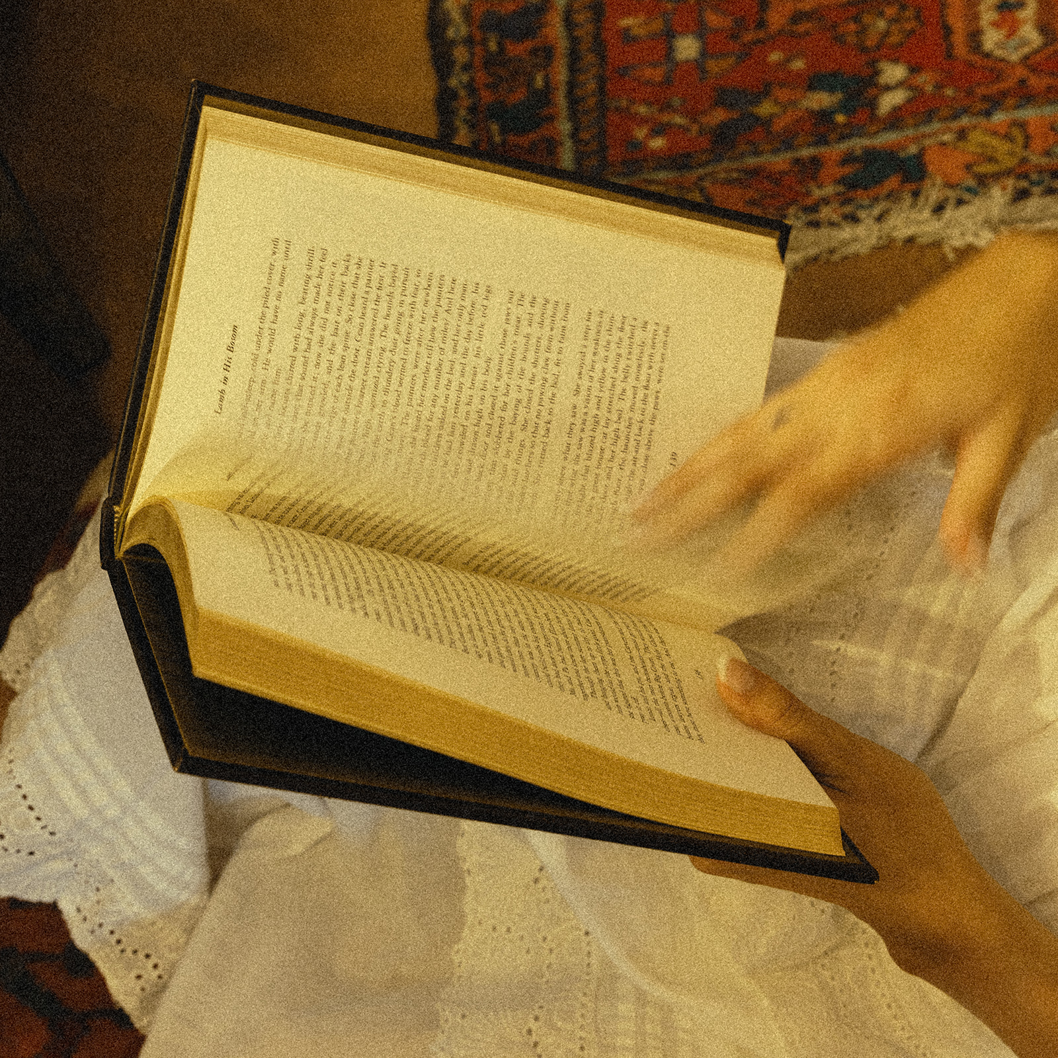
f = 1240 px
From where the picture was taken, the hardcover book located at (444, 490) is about 41.4 cm away.
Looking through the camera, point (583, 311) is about 41.9 cm away.
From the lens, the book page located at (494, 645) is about 36.9 cm away.
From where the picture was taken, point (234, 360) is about 39.4 cm away.
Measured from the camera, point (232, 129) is 39.9 cm away.
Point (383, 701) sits 33.3 cm from the camera.
